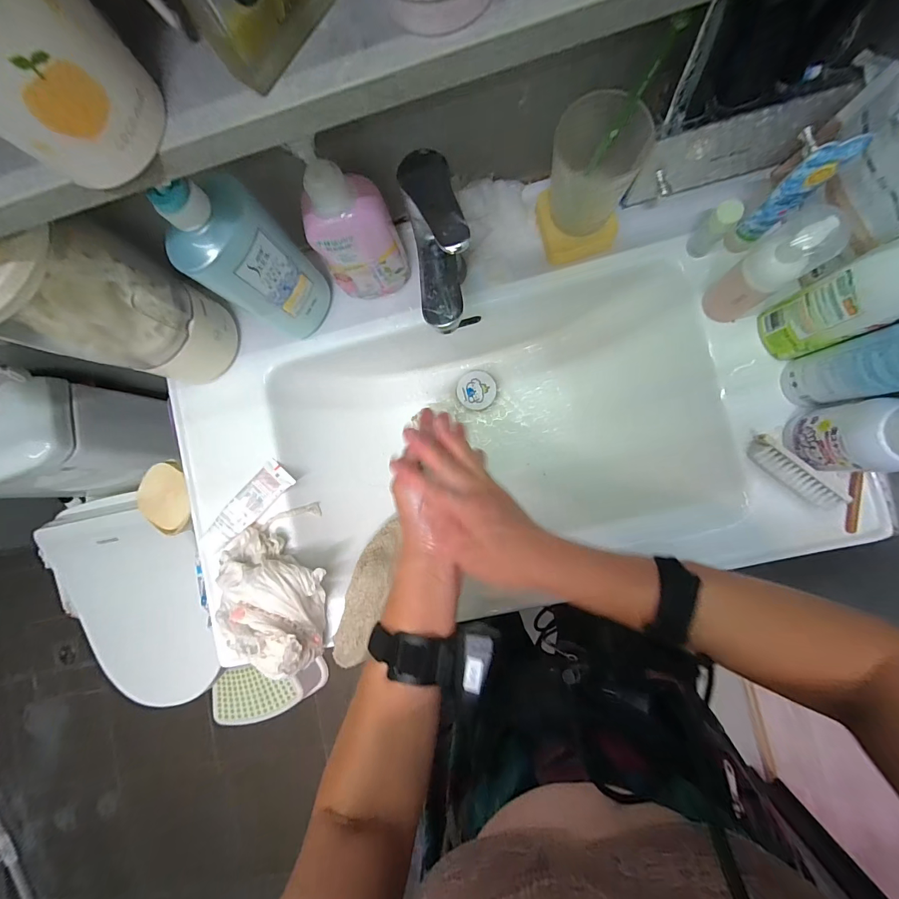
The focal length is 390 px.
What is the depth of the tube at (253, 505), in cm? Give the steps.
Endpoints: (282, 466), (203, 546)
Physical span ≈ 14.6 cm
Span in the image = √((282 - 203)² + (546 - 466)²) = 112 px
Distance from the camera = focal length × physical span / span in the image = 390 × 14.6 / 112 = 50.8 cm
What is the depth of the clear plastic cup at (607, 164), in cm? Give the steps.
Endpoints: (630, 95), (555, 226)
Physical span ≈ 15.3 cm
Span in the image = √((630 - 555)² + (226 - 95)²) = 151 px
Distance from the camera = focal length × physical span / span in the image = 390 × 15.3 / 151 = 39.5 cm
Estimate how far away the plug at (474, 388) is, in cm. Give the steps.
Endpoints: (455, 390), (498, 390)
Physical span ≈ 6.9 cm
Span in the image = 498 - 455 = 43 px
Distance from the camera = focal length × physical span / span in the image = 390 × 6.9 / 43 = 62.6 cm
